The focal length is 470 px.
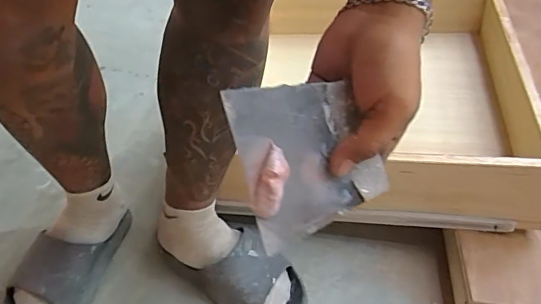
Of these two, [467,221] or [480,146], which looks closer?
[467,221]

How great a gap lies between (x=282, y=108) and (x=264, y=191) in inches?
2.26

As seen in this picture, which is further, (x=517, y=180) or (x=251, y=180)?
(x=517, y=180)

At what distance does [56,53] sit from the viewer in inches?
18.58

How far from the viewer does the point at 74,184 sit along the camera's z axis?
641 millimetres

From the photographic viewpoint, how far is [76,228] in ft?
2.26

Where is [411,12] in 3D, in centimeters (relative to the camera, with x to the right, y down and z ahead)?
(9.4, -9.3, 31.5)

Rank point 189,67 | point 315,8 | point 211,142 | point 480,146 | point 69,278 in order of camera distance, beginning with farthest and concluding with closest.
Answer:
1. point 315,8
2. point 480,146
3. point 69,278
4. point 211,142
5. point 189,67

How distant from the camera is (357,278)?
0.74 metres

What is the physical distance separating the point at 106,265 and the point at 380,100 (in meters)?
0.58

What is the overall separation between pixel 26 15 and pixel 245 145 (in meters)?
0.24

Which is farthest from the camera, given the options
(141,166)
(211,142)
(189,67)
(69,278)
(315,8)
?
(315,8)

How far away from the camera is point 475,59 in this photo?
97.5 centimetres

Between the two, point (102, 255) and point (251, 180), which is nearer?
point (251, 180)

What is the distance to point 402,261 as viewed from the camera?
78.4 centimetres

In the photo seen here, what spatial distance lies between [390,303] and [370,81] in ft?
1.68

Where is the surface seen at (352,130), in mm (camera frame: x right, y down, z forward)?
(57, -15, 328)

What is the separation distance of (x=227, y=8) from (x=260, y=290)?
39.3 centimetres

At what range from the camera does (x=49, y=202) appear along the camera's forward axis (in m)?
0.84

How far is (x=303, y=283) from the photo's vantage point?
0.72 meters

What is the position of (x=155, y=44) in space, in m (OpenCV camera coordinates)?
(-0.322, -0.303, 1.335)

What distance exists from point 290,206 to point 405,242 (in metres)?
0.56

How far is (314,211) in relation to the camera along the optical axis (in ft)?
1.05
